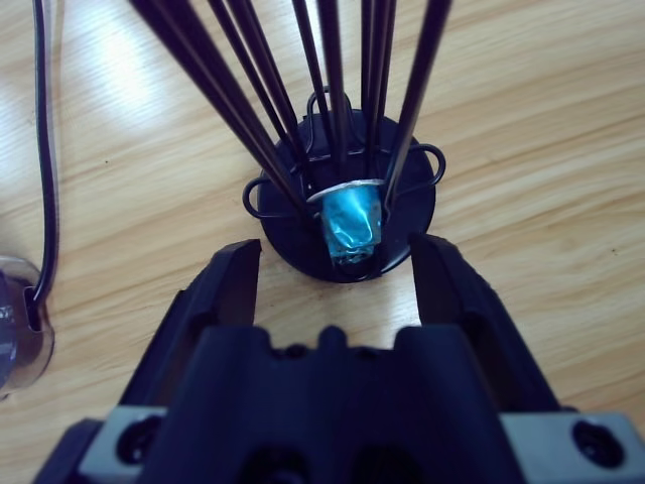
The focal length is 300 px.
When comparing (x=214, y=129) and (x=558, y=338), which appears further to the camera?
(x=214, y=129)

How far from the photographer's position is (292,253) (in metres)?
0.184

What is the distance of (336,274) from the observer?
0.181 m

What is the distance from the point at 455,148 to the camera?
19.0cm

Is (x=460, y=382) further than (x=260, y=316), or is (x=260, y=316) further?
(x=260, y=316)

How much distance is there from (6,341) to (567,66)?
0.389 m

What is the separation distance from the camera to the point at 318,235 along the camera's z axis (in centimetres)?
18.2

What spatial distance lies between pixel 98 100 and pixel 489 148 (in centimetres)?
27.8

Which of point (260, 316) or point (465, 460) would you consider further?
point (260, 316)

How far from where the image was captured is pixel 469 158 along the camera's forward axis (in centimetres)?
18.9

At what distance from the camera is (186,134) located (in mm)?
208

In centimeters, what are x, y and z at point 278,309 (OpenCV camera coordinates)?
(-3.3, 3.3, 18.8)

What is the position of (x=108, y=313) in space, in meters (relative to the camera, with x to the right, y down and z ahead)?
(-0.148, 0.038, 0.198)

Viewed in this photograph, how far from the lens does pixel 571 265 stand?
17.6cm

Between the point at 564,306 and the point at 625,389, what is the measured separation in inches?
2.28

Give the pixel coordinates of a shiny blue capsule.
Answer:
(351, 226)

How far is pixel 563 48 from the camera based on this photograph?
0.191 meters

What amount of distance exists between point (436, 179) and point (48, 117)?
28.5cm
